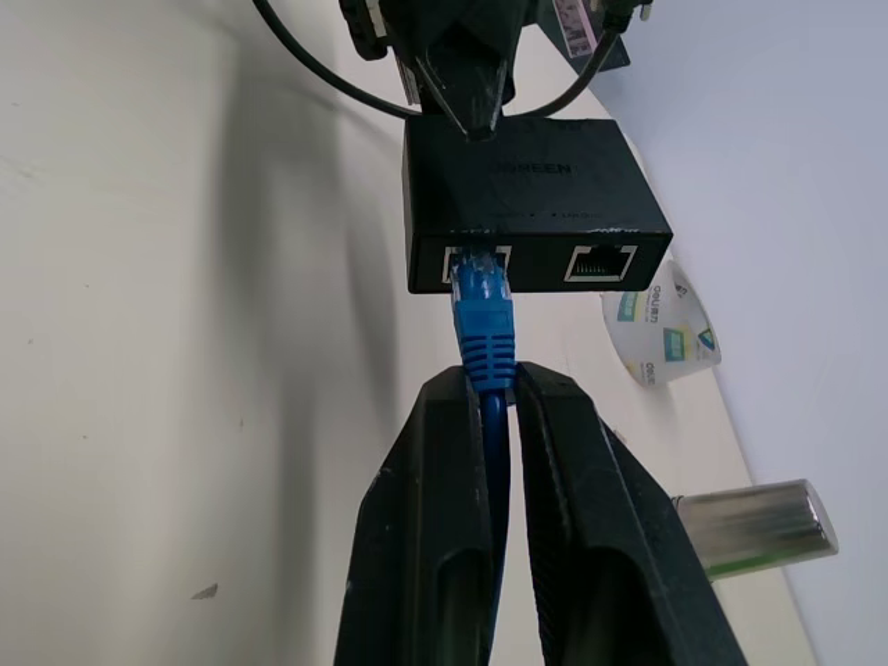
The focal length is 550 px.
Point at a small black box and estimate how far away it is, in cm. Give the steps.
Pixel: (552, 194)
Edge pixels: (405, 203), (656, 203)
Size in pixels = 656 − 405 = 251 px
Physical size ≈ 6.4 cm
Depth = focal length × physical size ÷ size in pixels = 550 × 6.4 ÷ 251 = 14.0 cm
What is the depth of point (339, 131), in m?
0.263
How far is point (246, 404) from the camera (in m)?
0.169
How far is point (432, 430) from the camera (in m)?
0.074
